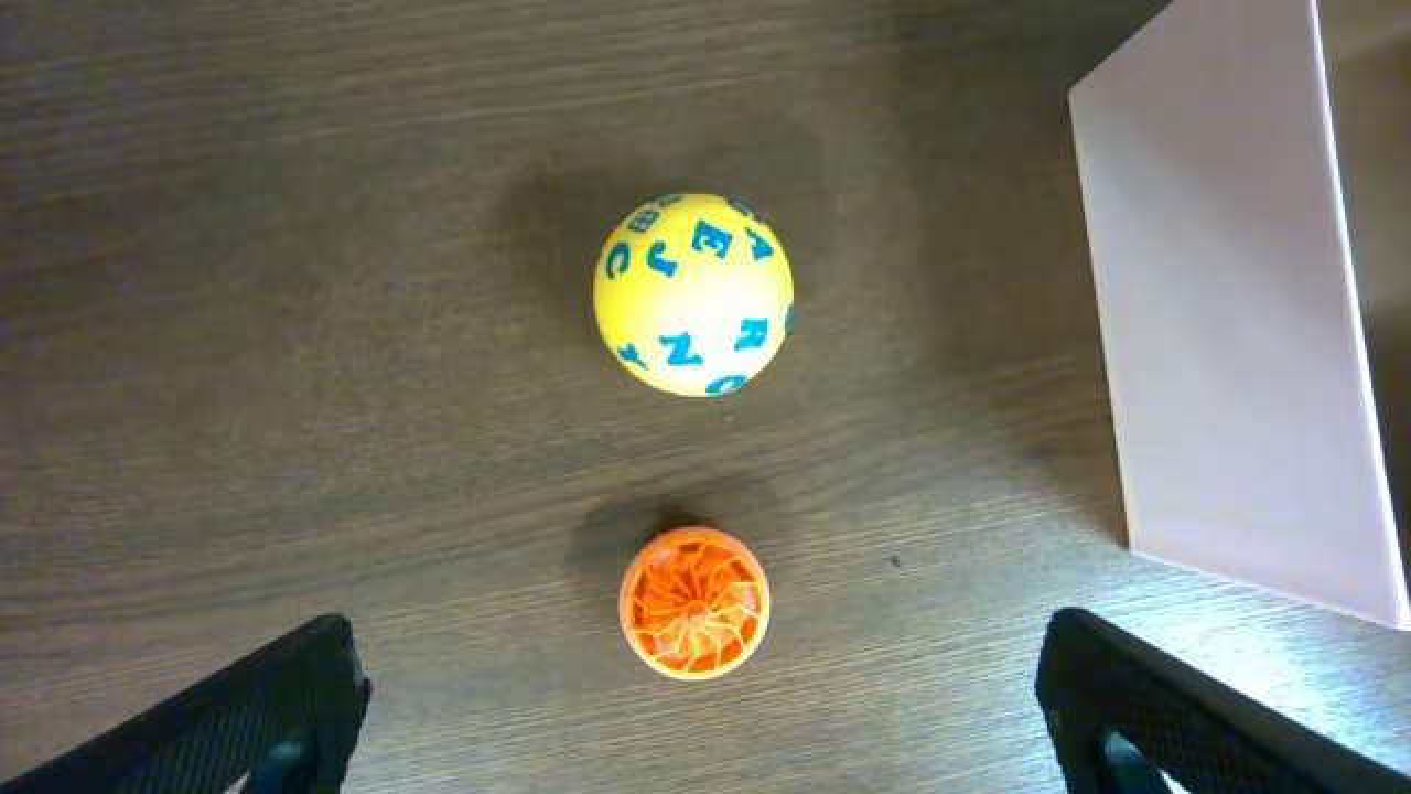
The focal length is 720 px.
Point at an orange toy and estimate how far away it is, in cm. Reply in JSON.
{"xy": [693, 603], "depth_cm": 24.0}
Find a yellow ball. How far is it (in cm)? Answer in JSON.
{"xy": [693, 283], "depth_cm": 21.0}
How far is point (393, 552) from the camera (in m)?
0.266
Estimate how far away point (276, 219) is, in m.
0.270
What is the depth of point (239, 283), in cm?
26.9
